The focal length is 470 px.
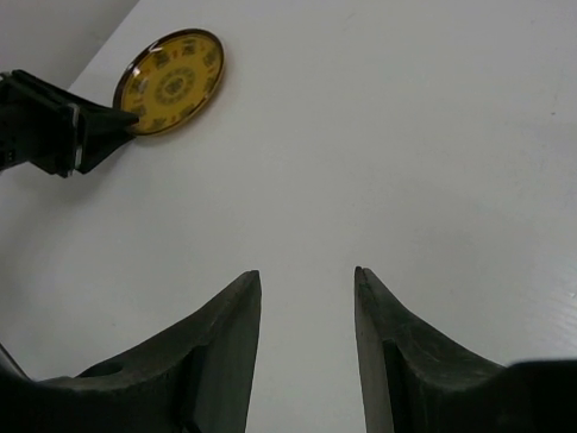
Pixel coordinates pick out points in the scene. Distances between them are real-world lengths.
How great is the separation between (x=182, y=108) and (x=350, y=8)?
0.693 feet

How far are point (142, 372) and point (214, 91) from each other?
48.8 cm

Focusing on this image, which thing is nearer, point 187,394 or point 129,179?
point 187,394

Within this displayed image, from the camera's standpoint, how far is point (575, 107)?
1.124 ft

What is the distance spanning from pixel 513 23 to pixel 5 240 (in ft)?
1.944

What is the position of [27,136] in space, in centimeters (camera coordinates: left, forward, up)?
(24.1, 45.1, 7.4)

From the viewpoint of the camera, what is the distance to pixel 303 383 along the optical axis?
0.347m

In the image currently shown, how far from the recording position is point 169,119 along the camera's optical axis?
20.98 inches

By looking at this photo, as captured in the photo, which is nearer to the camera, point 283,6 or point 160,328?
point 160,328

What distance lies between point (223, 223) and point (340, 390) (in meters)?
0.190

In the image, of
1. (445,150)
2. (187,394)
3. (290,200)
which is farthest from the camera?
(290,200)

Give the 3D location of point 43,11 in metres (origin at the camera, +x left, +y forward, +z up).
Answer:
(0.319, 0.635, 0.268)

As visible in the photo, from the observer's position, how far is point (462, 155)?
367 mm

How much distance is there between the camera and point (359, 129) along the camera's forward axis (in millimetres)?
421

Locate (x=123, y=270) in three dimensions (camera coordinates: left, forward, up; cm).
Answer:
(16.2, 47.3, -5.3)

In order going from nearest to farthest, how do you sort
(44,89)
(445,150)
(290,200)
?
(445,150) → (290,200) → (44,89)

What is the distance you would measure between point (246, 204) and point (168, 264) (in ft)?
0.309

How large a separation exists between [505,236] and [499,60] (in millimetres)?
162

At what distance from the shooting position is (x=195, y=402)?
0.072m

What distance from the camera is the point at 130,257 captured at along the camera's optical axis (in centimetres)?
47.7

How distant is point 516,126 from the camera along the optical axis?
0.357 m

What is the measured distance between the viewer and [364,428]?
0.315 metres

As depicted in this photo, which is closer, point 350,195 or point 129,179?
point 350,195
